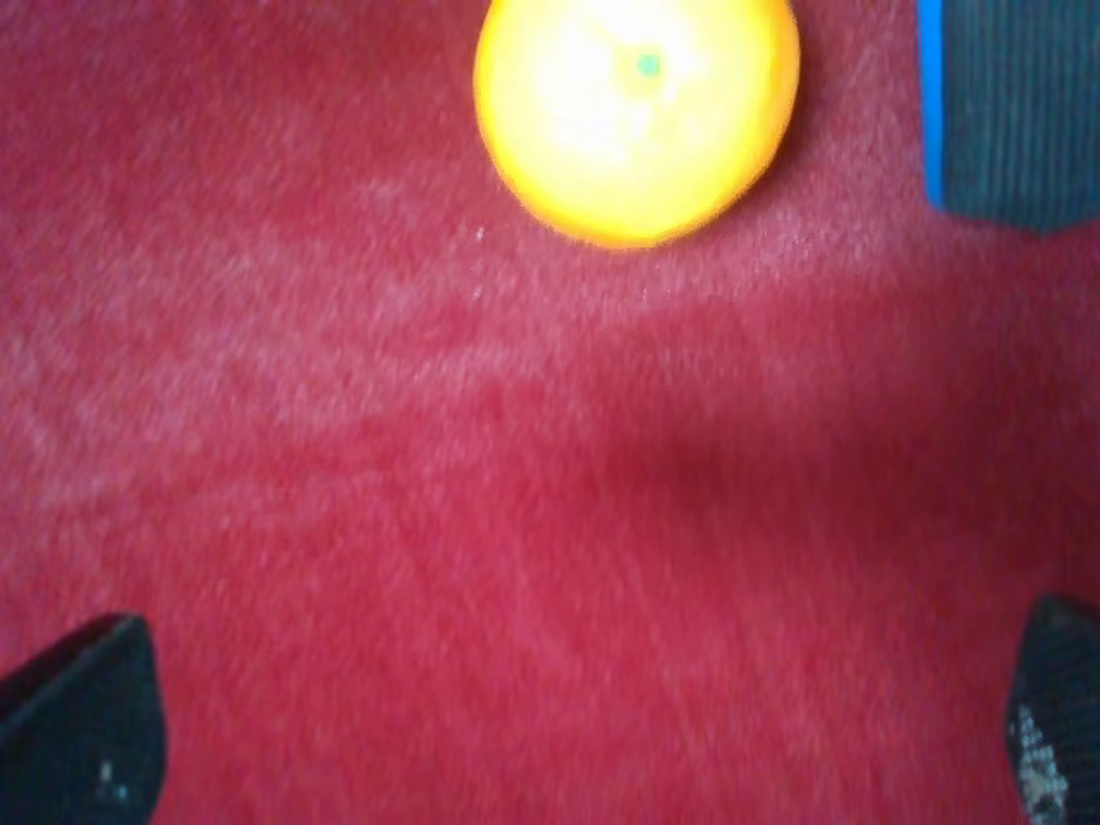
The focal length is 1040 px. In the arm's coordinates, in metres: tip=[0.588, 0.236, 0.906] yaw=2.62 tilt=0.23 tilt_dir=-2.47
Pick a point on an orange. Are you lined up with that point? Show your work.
Orange: at (631, 116)
Where the gripper would land: (515, 411)
Gap right in the picture ~ 0.022 m
Gap up in the picture ~ 0.075 m
Picture right, in the arm's axes = (cos(yaw), sin(yaw)) = (cos(2.62), sin(2.62)) = (-0.867, 0.498)
Picture up, in the arm's axes = (-sin(yaw), cos(yaw)) = (-0.498, -0.867)
Move = gap right * picture right + gap up * picture up = 0.022 * (-0.867, 0.498) + 0.075 * (-0.498, -0.867) = (-0.056, -0.054) m
New position = tip + move = (0.588, 0.236) + (-0.056, -0.054) = (0.532, 0.182) m
Length of the move = sqrt((-0.056)**2 + (-0.054)**2) = 0.078 m
Lined up (within 0.02 m)? 0.078 >= 0.02, so no
